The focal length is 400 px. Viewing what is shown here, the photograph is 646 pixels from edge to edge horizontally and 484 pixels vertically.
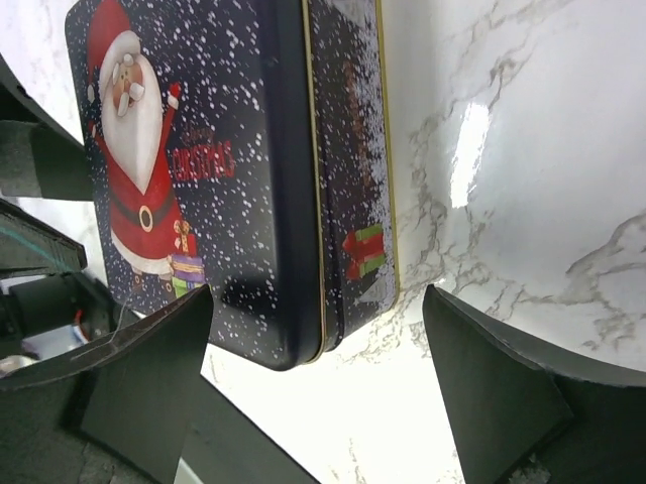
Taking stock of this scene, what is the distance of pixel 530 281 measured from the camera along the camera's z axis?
0.144 metres

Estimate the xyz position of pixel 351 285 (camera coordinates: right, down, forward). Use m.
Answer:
(0.011, 0.016, 0.147)

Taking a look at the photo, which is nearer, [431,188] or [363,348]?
[431,188]

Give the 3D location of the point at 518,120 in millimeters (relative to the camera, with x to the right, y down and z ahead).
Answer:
(68, -42, 135)

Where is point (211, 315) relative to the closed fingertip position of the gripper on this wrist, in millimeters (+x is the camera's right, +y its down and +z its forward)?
(-40, 7, 2)

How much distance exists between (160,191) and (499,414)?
0.152 metres

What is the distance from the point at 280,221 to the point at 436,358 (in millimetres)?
71

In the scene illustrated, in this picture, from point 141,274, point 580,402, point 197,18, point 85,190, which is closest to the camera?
point 580,402

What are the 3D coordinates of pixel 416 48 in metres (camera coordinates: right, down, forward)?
(0.037, -0.076, 0.153)

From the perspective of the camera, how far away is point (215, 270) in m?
0.154

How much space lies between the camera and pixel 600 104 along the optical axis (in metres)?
0.120

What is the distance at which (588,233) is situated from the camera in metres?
0.129

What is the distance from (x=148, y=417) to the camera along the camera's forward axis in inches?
3.75

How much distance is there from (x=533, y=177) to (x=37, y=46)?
501mm

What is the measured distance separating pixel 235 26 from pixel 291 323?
9.7cm

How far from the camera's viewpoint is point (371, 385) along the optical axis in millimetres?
207

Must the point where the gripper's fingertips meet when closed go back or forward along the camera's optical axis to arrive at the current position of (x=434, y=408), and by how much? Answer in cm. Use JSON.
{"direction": "forward", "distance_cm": 3.5}

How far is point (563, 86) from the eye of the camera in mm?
125

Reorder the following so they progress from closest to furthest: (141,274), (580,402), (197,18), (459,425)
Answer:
(580,402) < (459,425) < (197,18) < (141,274)

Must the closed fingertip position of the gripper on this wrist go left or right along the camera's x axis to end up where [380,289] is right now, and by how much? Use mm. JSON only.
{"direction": "right", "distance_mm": 26}

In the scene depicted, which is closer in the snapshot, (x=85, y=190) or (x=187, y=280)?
(x=187, y=280)

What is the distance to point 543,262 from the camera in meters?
0.140

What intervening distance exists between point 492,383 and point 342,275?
0.211 ft

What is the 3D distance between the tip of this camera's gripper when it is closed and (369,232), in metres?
0.033

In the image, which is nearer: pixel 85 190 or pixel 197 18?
pixel 197 18

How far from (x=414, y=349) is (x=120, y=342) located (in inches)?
5.19

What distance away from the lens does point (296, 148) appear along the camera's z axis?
125 mm
